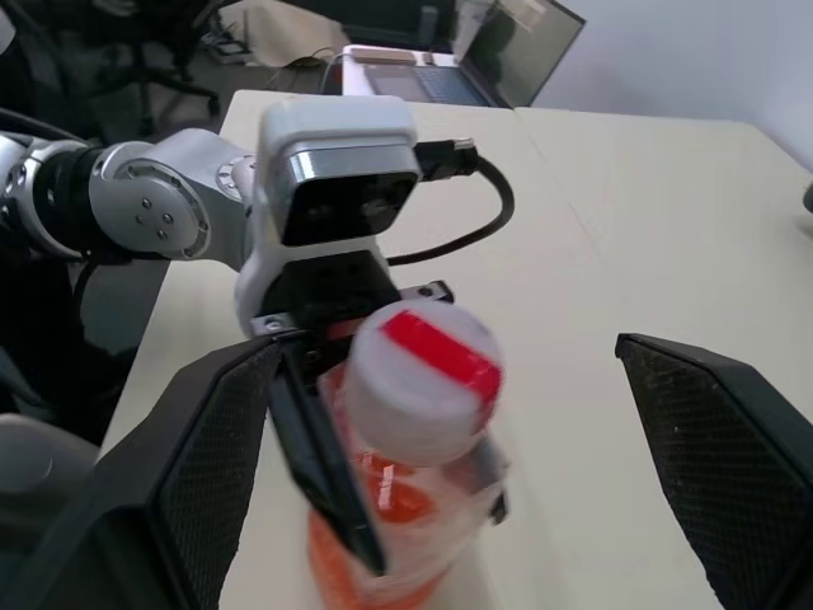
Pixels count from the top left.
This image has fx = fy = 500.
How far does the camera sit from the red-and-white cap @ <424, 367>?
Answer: 11.5 centimetres from the camera.
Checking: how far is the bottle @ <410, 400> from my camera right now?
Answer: The depth is 11.0 centimetres.
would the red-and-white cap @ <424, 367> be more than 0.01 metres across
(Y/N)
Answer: Y
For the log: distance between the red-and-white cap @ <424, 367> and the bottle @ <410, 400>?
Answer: About 0.9 centimetres, straight-line.
